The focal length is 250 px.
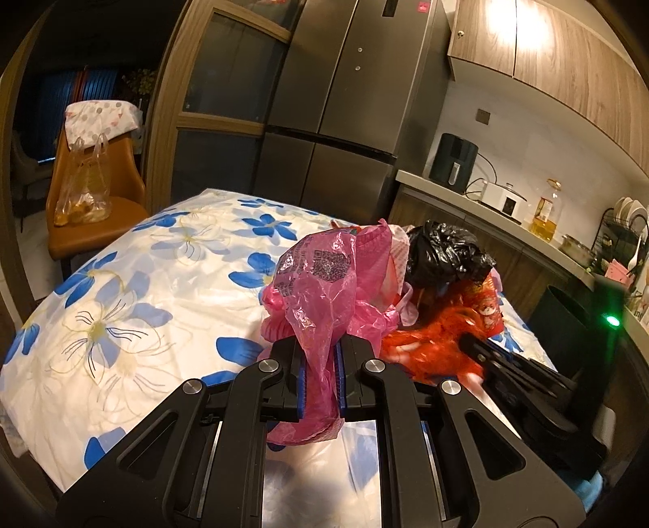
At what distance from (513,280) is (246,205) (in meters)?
1.032

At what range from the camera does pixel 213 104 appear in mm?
921

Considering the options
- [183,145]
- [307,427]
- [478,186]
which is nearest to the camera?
[307,427]

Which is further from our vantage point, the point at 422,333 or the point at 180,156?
the point at 180,156

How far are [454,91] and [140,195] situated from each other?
5.965 feet

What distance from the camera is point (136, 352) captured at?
13.3 centimetres

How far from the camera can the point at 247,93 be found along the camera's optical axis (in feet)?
3.422

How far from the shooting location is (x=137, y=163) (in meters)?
0.822

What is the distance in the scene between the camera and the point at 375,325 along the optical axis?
119mm

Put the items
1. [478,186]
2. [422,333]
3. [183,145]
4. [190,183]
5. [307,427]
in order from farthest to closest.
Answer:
[478,186]
[190,183]
[183,145]
[422,333]
[307,427]

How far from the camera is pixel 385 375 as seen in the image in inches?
2.71

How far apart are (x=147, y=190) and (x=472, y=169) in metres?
1.608

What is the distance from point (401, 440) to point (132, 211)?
3.429ft

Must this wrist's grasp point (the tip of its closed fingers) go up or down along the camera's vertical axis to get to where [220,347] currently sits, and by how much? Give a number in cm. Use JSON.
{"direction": "down", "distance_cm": 3.2}

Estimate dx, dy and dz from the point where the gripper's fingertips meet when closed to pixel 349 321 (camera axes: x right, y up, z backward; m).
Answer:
(0.011, 0.011, 0.037)

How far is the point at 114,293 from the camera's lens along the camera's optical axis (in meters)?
0.168

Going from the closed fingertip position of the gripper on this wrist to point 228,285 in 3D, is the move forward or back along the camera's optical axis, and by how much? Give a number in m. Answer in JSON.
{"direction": "forward", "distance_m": 0.104}

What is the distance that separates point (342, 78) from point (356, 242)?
1067mm

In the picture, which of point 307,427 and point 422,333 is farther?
point 422,333

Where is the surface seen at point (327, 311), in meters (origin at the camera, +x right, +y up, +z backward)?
(0.002, -0.019, -0.087)

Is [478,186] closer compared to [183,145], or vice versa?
[183,145]

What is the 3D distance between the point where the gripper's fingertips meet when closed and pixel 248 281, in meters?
0.144

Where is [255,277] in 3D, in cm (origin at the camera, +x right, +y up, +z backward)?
(-7.2, -2.0, -26.3)

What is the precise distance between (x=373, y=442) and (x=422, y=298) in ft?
0.520

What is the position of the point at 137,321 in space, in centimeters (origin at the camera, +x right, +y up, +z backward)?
(-15.0, -5.1, -15.6)

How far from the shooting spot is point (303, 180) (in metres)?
1.107

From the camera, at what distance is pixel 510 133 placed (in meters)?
1.022
